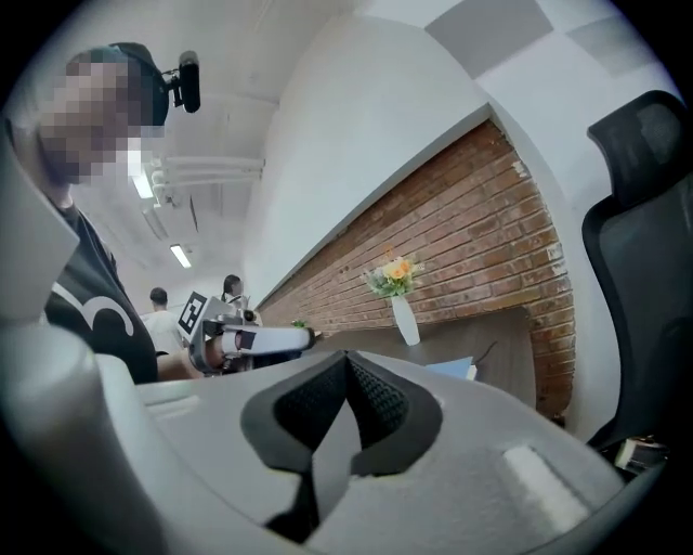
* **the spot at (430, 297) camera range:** 0.7 meters
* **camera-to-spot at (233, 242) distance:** 3.5 meters
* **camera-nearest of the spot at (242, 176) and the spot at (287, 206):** the spot at (287, 206)
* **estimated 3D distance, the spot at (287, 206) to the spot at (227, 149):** 1.4 meters
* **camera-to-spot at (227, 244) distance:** 3.5 meters
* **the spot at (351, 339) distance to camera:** 1.0 meters
